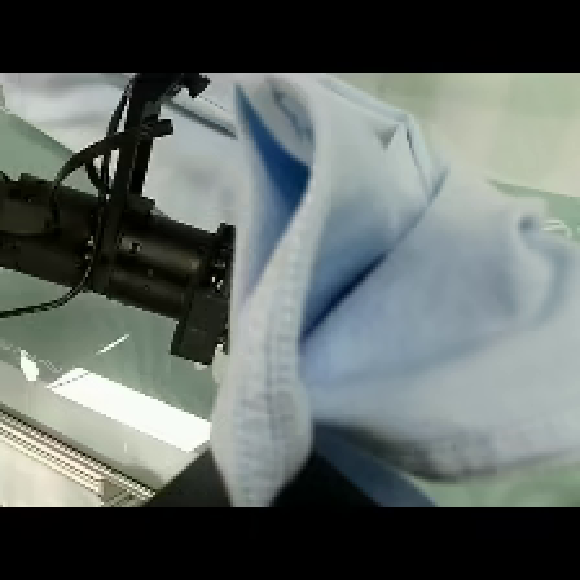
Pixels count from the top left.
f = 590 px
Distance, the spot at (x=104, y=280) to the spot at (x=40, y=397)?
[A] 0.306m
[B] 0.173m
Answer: A
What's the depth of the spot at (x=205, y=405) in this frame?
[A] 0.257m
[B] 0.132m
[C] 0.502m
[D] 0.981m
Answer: C
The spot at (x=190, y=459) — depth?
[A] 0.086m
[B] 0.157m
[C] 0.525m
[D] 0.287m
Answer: C
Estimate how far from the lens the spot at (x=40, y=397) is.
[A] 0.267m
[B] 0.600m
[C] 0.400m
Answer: B
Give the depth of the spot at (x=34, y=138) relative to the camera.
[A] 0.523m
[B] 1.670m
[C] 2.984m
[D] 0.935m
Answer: A
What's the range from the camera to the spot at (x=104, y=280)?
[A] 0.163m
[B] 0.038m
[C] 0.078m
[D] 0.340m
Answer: D
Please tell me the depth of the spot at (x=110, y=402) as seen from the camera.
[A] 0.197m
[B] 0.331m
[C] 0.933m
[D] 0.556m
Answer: D
